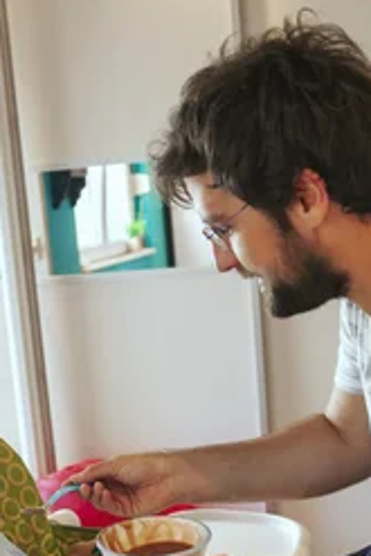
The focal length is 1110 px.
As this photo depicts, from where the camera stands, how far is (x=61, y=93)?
311cm

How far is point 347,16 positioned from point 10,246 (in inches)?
41.6

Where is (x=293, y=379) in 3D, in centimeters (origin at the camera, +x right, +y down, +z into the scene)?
(30, 28, 312)

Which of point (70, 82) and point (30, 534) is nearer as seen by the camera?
point (30, 534)

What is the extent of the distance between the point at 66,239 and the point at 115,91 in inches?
16.8

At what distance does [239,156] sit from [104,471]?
60 cm

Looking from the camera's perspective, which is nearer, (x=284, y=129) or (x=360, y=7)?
(x=284, y=129)

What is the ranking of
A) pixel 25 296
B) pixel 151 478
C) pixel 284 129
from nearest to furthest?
1. pixel 284 129
2. pixel 151 478
3. pixel 25 296

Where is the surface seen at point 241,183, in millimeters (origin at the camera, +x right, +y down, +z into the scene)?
(71, -118, 1443)

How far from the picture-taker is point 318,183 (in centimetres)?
144

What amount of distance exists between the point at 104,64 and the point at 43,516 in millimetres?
1430

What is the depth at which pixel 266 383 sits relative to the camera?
122 inches

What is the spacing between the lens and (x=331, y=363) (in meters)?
3.08

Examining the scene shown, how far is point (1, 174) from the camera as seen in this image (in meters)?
2.92

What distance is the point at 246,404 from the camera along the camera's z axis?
3.12m

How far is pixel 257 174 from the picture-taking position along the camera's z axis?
1.43 meters

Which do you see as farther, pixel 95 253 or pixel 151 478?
pixel 95 253

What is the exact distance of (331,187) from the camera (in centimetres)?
143

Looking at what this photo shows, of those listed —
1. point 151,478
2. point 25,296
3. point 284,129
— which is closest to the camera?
point 284,129

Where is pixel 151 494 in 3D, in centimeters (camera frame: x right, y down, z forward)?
(-6, 35, 180)

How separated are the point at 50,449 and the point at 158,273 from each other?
573 mm

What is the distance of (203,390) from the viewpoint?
3142 millimetres

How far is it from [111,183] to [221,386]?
640 millimetres
